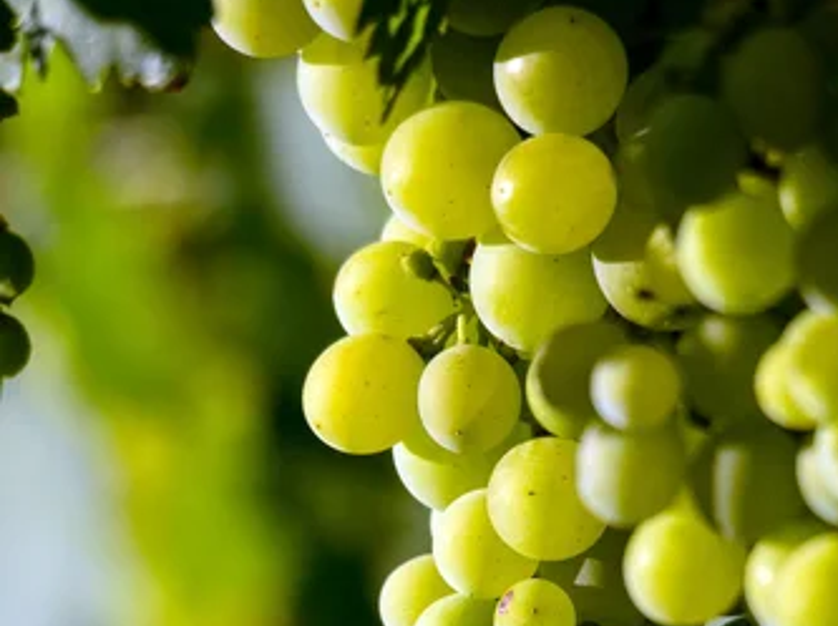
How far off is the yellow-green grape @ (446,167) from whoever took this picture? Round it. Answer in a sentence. The camera sees the yellow-green grape @ (446,167) at a depth of 0.35 m.
